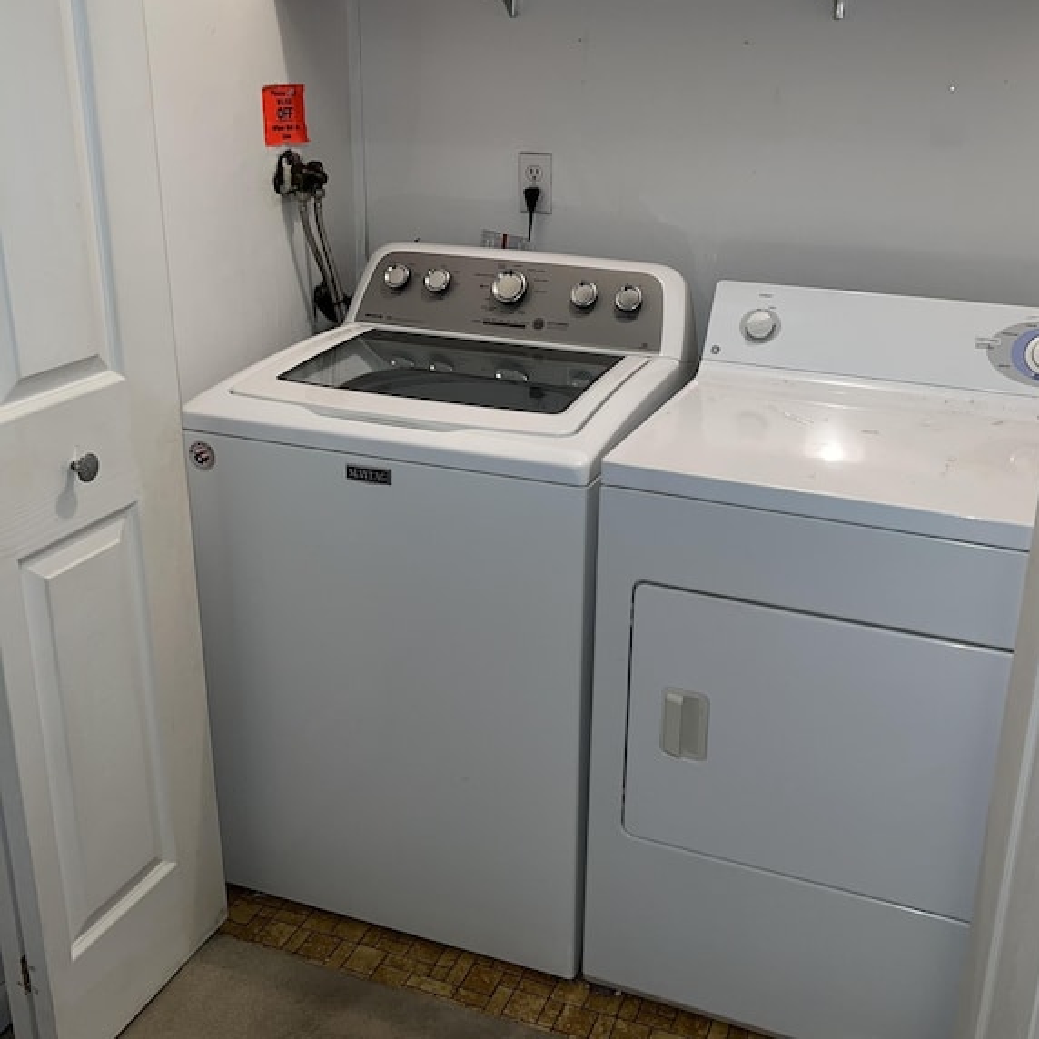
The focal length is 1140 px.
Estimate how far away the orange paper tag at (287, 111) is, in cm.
212.3
